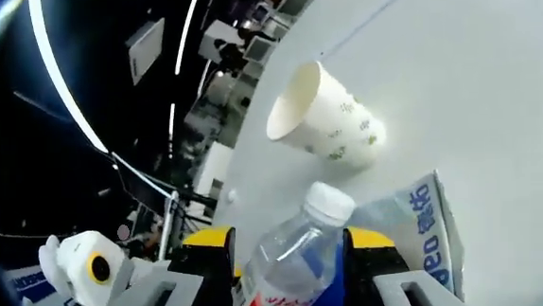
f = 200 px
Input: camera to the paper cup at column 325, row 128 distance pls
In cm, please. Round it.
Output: 12 cm.
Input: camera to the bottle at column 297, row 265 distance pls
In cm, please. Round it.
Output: 10 cm.
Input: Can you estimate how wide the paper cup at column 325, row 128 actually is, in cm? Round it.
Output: 5 cm.
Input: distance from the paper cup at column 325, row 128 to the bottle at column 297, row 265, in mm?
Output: 87 mm.
